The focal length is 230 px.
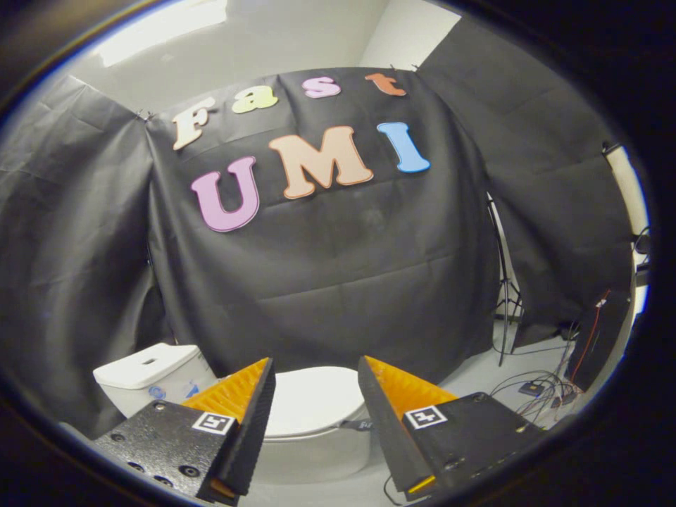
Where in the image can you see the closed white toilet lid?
[313, 402]

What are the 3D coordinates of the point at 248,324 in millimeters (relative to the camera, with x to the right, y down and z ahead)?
(-322, 295, 740)

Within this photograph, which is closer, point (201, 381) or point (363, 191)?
point (201, 381)

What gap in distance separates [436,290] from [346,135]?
2.634 ft

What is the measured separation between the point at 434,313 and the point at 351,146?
0.824 meters

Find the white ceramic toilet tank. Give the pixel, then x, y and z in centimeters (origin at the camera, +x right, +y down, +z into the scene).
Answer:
[147, 370], at (-41.6, 30.0, 29.4)

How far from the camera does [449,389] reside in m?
0.591

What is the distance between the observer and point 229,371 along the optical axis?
70.8 centimetres

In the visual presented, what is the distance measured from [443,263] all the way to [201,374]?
88.3 cm

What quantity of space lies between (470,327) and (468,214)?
0.547m

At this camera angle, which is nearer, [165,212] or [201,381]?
[201,381]

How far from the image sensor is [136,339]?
1.592 feet

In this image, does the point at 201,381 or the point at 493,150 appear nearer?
the point at 201,381

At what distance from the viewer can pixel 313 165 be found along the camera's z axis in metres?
0.821

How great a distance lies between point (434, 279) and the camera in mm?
779

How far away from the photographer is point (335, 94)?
2.931 ft

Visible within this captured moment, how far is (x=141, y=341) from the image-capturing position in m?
0.498

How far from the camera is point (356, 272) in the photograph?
77.4 cm

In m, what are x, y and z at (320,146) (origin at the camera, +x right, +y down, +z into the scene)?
(-0.062, -0.505, 0.838)
